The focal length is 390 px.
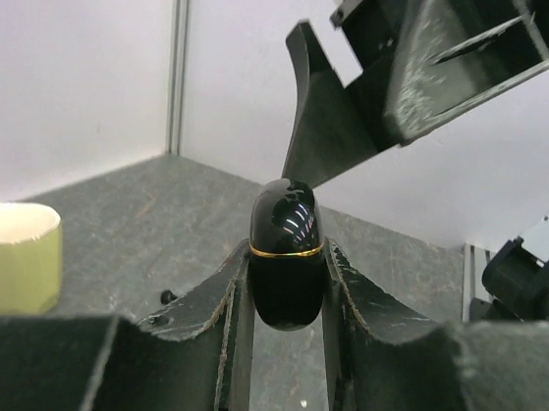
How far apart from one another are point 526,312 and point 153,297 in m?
0.44

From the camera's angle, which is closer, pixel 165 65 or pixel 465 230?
pixel 465 230

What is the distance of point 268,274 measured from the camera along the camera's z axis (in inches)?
4.37

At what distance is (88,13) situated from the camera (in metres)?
0.68

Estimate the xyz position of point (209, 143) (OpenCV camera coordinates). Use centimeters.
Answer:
(-15.8, -15.2, 95.3)

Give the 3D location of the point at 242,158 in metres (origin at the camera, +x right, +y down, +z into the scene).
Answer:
(-0.077, -0.113, 0.926)

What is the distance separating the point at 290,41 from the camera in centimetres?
25.6

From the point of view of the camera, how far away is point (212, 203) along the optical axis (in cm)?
75.3

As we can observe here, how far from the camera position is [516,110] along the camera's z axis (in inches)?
25.59

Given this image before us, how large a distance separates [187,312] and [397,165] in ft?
2.44

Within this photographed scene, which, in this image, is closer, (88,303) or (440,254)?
(88,303)

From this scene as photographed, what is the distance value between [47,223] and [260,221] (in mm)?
377

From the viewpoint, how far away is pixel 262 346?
17.70 inches

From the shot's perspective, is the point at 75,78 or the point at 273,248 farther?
the point at 75,78

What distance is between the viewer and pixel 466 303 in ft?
1.91

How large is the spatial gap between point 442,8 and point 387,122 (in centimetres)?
6.3

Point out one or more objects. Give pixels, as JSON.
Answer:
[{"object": "gold band", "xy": [286, 255]}]

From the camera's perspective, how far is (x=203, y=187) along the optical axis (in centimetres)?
81.2
